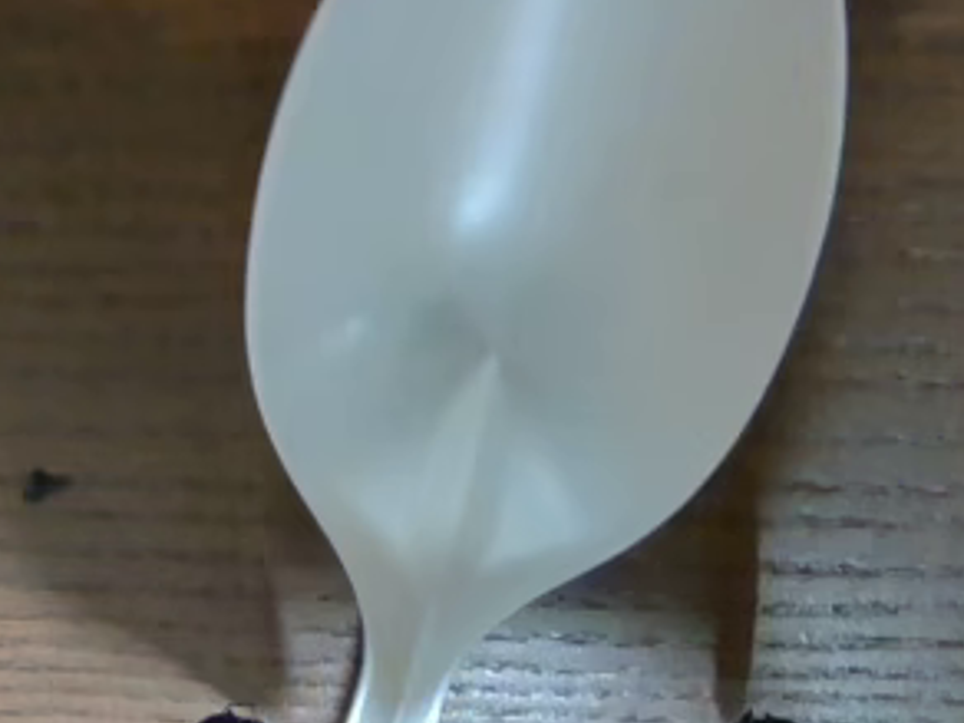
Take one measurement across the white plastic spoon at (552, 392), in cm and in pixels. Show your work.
Actual size ≈ 4.1 cm
Edges: (259, 392), (760, 392)
Size in pixels = 760 - 259 = 501 px
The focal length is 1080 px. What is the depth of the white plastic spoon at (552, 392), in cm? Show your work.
Distance = focal length * actual size / size in pixels = 1080 * 4.1 / 501 = 8.8 cm
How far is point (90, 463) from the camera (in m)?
0.095
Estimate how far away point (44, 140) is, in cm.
8.3
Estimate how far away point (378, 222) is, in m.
0.082
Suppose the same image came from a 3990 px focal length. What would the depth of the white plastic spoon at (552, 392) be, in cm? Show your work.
Distance = focal length * actual size / size in pixels = 3990 * 4.1 / 501 = 32.7 cm
